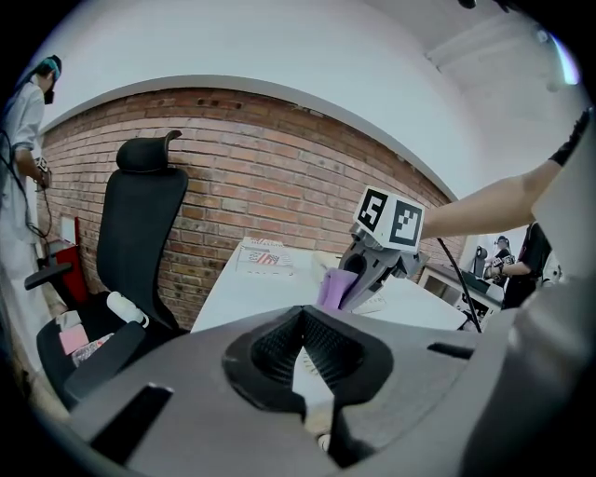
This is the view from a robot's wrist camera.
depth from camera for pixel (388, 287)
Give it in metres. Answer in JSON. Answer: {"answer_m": 0.474}
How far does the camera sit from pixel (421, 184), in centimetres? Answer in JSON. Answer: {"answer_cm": 85.0}
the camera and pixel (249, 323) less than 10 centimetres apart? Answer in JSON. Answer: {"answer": true}
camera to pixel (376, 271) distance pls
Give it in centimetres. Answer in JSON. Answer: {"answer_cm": 18.3}
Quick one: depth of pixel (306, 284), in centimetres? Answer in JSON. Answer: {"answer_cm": 39.8}
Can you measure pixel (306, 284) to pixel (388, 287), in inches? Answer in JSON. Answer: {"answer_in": 13.3}
